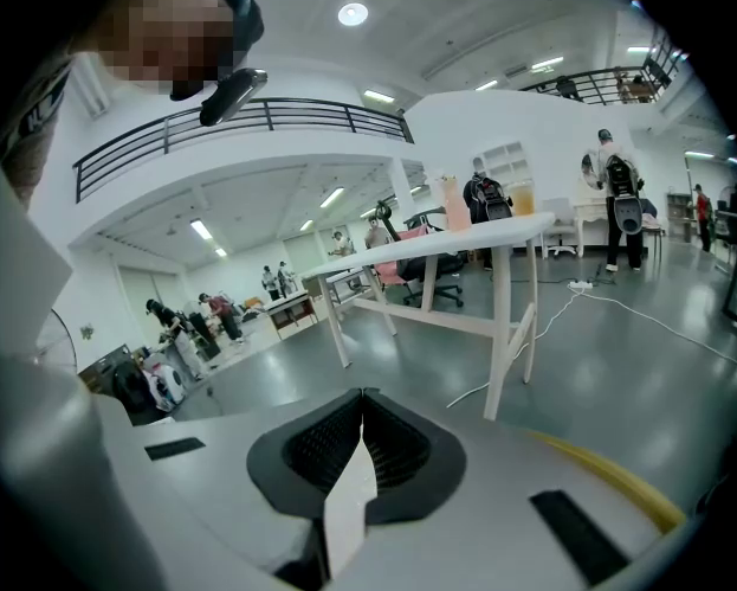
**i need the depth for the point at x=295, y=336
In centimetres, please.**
211.4 centimetres

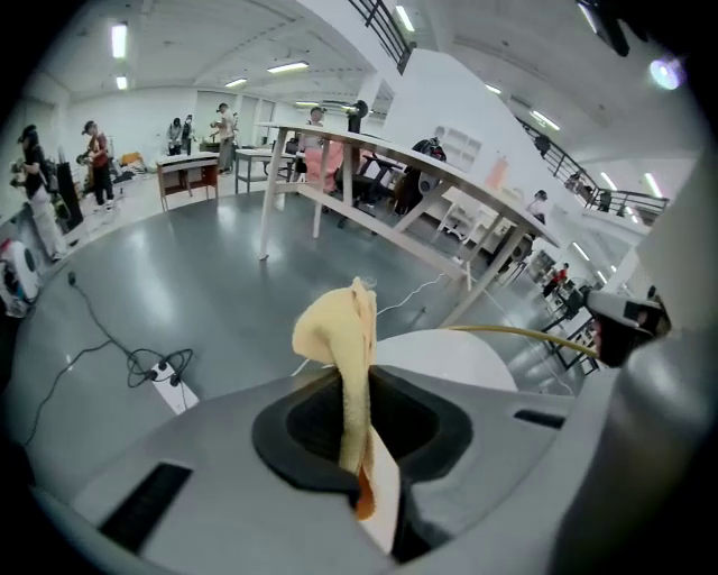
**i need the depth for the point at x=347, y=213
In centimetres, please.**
79.0 centimetres

